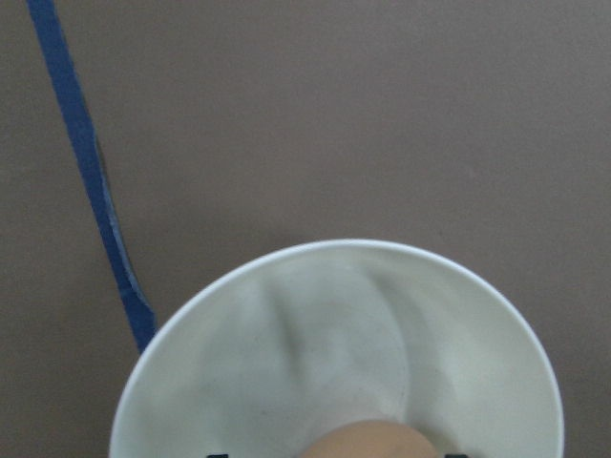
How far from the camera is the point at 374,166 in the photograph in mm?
179

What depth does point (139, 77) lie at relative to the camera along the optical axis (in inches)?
6.84

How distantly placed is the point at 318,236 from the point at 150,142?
75 millimetres

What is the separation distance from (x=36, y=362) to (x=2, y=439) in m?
0.03

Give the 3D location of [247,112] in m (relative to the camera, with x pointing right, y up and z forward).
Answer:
(-0.023, 0.047, 0.176)

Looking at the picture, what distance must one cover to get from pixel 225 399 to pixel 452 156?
13.2 centimetres

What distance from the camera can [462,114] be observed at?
18.3cm

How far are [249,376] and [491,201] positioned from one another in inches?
4.70

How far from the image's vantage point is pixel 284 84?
0.582 ft

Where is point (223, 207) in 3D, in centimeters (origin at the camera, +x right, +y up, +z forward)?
(-3.2, 0.9, 17.4)

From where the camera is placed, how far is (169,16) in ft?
0.58

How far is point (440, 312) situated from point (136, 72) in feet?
0.50

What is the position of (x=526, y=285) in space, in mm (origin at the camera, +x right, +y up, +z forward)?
(90, -22, 182)

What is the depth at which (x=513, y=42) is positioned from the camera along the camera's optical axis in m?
0.19

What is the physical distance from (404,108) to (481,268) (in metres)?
0.07

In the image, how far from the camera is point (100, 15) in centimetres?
17.4

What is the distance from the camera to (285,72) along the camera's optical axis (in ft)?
0.58

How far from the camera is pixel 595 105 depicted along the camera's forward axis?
0.19 m
